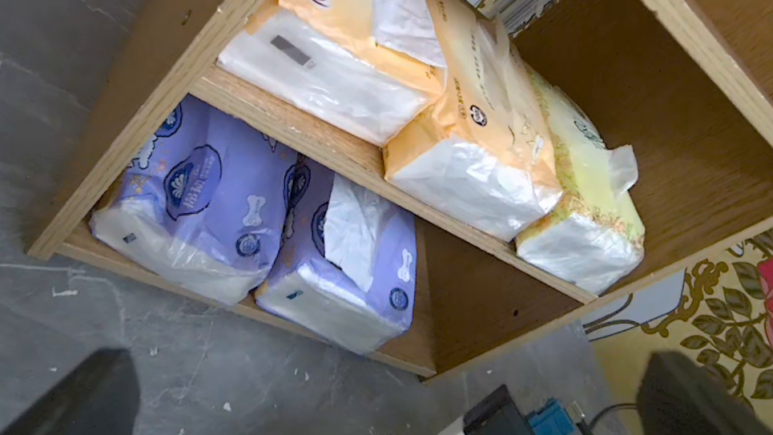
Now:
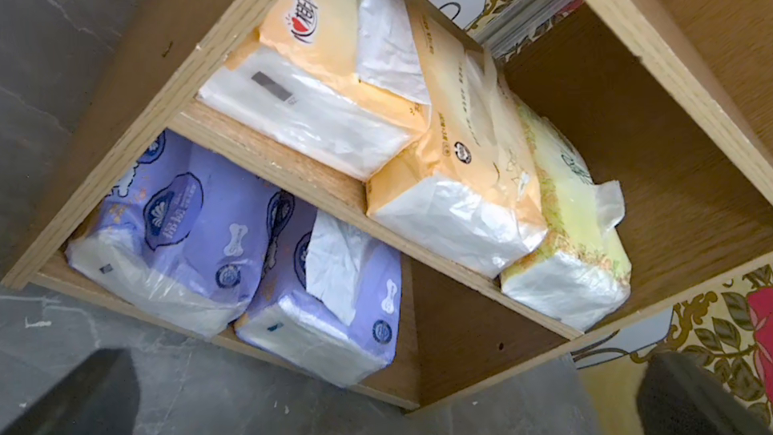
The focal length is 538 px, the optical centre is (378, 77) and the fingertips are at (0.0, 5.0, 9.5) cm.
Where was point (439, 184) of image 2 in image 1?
[456, 146]
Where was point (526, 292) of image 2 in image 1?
[542, 255]
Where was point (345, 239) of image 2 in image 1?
[361, 209]
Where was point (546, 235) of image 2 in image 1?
[561, 197]
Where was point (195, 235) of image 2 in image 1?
[214, 205]
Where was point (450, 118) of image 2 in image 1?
[465, 83]
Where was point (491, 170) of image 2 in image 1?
[506, 133]
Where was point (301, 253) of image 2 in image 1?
[318, 222]
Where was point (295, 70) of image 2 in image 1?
[313, 34]
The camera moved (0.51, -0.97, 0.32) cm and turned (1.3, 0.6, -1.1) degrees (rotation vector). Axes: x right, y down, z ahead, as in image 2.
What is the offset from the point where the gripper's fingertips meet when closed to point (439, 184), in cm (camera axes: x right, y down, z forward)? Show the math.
Match in image 1: (456, 146)
Lens distortion: small, but non-square pixels can throw off triangulation
Depth by eye ≈ 25.0 cm
Right of the camera ≈ 2.8 cm
Down from the camera ≈ 4.7 cm
Offset = (right, down, depth) - fingertips = (2.8, 4.7, 25.0) - (0.0, 5.0, 9.5) = (2.8, -0.3, 15.5) cm
Between the fingers? no
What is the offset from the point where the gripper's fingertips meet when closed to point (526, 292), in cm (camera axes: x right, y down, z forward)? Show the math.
Match in image 1: (542, 255)
Lens distortion: small, but non-square pixels can throw off triangulation
Depth by eye ≈ 31.2 cm
Right of the camera ≈ 8.6 cm
Down from the camera ≈ 11.7 cm
Offset = (right, down, depth) - fingertips = (8.6, 11.7, 31.2) - (0.0, 5.0, 9.5) = (8.6, 6.7, 21.7) cm
Between the fingers? no
